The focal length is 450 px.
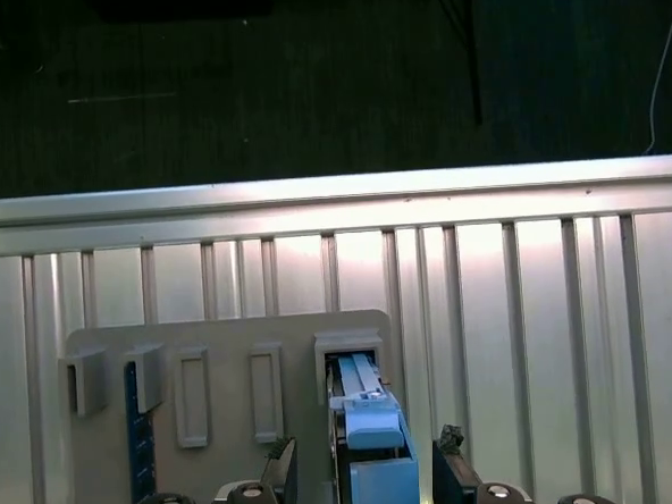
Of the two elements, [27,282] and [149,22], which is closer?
[27,282]

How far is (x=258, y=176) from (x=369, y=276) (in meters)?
0.876

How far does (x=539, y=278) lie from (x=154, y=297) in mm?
253

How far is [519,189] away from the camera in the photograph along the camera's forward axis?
299mm

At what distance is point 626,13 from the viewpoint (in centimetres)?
117.0

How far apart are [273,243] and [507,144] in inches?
39.21

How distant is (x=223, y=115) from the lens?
1.125m

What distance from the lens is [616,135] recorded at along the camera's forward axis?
1143mm

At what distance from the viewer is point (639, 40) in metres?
1.165

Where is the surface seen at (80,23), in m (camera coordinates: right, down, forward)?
(-0.641, -0.573, 1.132)

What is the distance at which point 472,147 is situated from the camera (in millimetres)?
1130

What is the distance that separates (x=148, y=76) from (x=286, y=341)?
3.520ft

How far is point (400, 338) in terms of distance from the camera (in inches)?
11.51

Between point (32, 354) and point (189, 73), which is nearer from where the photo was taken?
point (32, 354)

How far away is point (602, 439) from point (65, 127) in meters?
1.267

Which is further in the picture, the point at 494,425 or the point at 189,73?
the point at 189,73

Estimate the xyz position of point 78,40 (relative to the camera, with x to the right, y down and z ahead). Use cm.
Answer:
(-64.4, -53.0, 113.1)

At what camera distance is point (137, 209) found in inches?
11.53

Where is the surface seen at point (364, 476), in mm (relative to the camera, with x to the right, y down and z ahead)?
(9, 67, 132)

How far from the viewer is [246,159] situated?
112.0 cm

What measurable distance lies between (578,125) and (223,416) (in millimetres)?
1182
